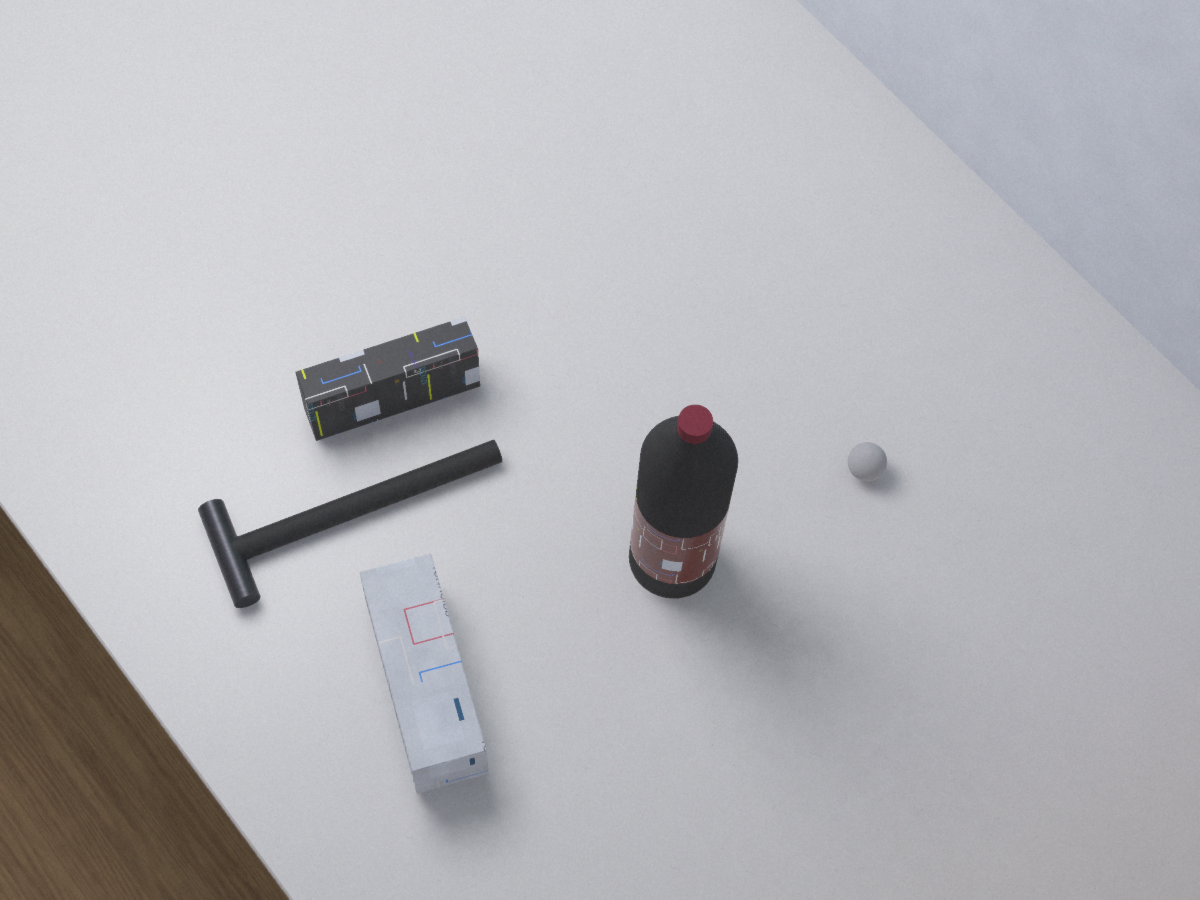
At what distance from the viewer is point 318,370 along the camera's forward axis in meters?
1.926

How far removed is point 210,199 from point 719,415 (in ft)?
1.972

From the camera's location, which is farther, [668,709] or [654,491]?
[668,709]

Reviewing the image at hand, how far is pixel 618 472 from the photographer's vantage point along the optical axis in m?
1.981

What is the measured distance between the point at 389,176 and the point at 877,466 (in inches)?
24.50

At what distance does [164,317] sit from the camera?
2.042m

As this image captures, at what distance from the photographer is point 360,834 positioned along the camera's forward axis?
1814 mm

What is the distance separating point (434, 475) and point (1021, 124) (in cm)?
70.9

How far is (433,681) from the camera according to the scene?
1800mm

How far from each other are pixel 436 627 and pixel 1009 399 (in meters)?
0.654

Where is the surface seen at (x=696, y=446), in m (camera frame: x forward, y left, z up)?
(1.674, -0.083, 0.003)

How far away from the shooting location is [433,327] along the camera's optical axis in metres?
1.951

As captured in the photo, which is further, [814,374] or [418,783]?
[814,374]

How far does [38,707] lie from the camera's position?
2.740 m

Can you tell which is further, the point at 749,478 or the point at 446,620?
the point at 749,478

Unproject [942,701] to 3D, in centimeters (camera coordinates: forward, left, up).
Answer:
(188.7, -33.2, -24.4)

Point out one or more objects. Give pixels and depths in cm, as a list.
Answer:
- hammer [326, 516]: 192.4 cm
- bottle [681, 503]: 171.4 cm

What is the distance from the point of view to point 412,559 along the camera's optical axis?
6.073 ft
